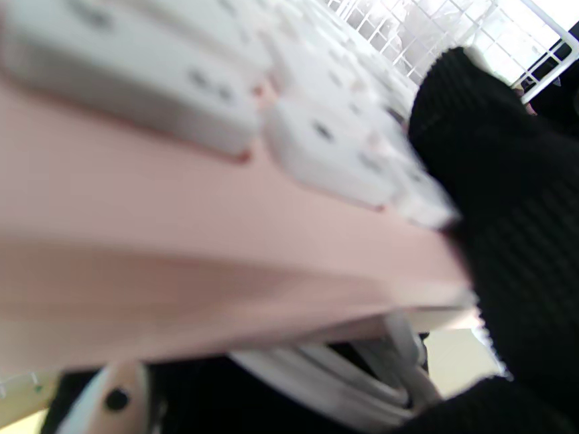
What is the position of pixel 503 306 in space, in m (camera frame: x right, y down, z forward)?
(0.036, 0.015, 0.059)

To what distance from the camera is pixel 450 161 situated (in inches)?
2.91

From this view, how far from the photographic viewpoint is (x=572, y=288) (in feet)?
0.170

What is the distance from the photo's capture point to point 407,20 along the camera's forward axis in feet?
1.141

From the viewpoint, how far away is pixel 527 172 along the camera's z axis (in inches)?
2.44

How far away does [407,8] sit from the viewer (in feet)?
1.091

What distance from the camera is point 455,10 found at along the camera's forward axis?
0.375 m

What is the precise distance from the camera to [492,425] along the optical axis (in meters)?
0.047

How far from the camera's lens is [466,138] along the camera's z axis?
73 mm

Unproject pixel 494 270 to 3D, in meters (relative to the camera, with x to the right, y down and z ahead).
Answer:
(0.036, 0.009, 0.061)

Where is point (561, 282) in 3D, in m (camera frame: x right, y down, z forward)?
(0.042, 0.010, 0.053)

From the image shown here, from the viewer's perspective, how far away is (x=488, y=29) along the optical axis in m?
0.444
